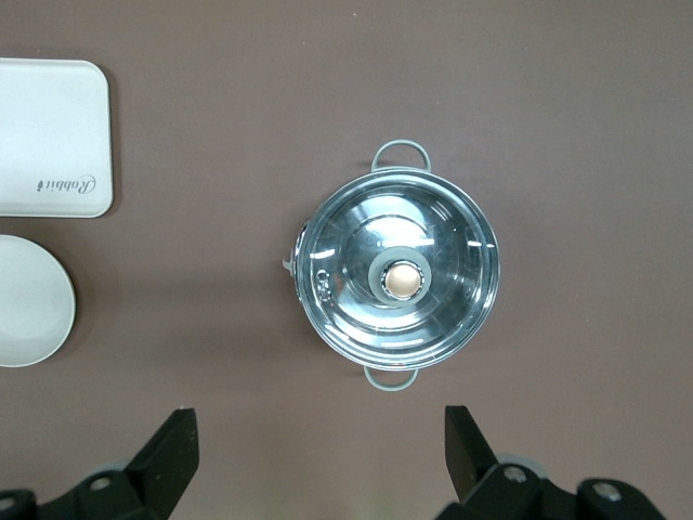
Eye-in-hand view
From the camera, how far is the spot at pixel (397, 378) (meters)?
0.640 meters.

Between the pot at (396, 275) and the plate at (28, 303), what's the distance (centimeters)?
57.0 centimeters.

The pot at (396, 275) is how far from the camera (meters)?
0.445 meters.

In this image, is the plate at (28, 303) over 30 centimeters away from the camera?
Yes.

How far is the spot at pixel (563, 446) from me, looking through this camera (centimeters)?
66.1 centimeters.

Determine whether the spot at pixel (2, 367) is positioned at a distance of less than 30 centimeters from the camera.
No.

